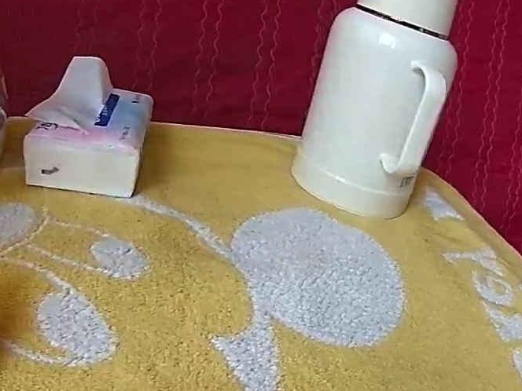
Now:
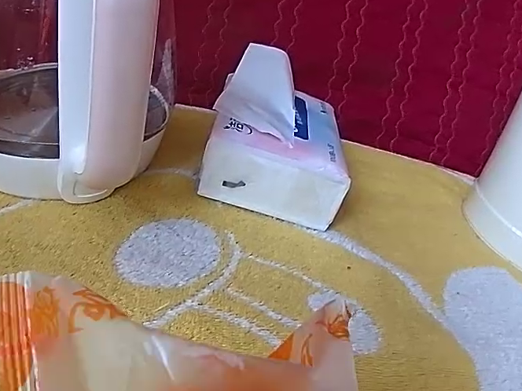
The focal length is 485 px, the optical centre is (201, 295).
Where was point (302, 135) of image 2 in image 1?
[102, 123]
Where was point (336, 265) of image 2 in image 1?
[127, 220]
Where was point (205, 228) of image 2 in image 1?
[25, 207]
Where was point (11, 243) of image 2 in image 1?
out of view
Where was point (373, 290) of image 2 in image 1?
[153, 234]
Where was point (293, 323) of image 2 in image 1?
[70, 261]
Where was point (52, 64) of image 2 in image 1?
out of view
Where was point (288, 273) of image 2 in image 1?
[82, 230]
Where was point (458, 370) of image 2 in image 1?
[228, 288]
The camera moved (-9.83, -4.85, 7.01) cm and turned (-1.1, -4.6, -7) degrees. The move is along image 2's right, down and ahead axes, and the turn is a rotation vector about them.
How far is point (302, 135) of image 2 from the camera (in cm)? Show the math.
In image 1: (102, 123)
Lens distortion: too large to triangulate
Depth ≈ 30.2 cm
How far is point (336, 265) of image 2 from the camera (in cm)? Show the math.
In image 1: (127, 220)
Lens distortion: small
With the camera's turn undone = (127, 220) rotated by (1.1, 4.6, 7) degrees = (176, 205)
Shift in x = 176 - 336 = -160 px
Pixels from centre = 176 - 201 = -25 px
Depth = (focal length × move right - pixels from centre × move ahead) / shift = (485 × (-9.83) - (-25) × 7.01) / (-160) = (-4767.55 - (-175.25)) / (-160) = -4592.3 / (-160) = 28.7 cm
